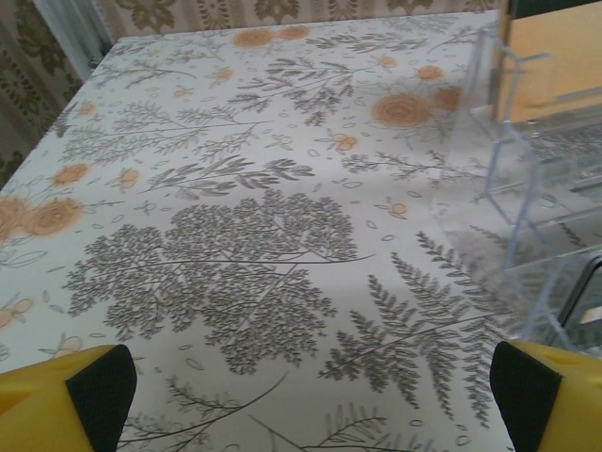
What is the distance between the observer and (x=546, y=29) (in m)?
0.12

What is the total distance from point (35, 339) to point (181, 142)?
0.492ft

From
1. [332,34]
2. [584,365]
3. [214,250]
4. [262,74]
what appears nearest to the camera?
[584,365]

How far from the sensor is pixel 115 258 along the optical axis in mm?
203

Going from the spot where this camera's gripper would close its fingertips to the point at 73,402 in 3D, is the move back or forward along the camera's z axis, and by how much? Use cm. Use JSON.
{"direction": "back", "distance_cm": 2.1}

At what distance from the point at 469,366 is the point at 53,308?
201mm

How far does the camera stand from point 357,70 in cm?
30.2

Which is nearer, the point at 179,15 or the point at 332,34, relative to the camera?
the point at 332,34

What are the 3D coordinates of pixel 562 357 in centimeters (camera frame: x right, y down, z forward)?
(5.6, 2.8, 7.9)

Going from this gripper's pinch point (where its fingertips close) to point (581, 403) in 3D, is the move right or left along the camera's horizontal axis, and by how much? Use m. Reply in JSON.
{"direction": "right", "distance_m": 0.047}

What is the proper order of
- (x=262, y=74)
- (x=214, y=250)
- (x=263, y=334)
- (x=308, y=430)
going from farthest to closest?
(x=262, y=74)
(x=214, y=250)
(x=263, y=334)
(x=308, y=430)

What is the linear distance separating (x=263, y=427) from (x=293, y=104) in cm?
21.9

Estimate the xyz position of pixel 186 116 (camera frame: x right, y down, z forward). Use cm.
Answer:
(-9.1, -8.5, 28.3)

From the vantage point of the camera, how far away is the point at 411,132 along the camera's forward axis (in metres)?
0.25

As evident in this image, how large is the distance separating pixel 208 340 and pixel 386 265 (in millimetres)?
93

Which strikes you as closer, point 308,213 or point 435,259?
point 435,259

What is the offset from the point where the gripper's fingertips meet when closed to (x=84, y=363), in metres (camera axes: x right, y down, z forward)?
(-0.050, -0.005, -0.015)

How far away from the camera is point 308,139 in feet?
0.82

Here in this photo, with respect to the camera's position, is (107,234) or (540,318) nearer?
(540,318)

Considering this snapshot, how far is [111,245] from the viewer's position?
209mm

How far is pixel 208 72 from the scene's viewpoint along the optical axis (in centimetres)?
32.3

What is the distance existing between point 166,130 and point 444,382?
24.4cm

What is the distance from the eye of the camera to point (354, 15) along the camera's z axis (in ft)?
1.29

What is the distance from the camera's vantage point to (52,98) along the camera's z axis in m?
0.38

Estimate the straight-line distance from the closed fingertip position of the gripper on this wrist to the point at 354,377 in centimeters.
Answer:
6.8

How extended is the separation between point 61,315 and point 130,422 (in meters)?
0.07

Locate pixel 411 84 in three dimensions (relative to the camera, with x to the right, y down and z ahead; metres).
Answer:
(0.083, -0.110, 0.282)
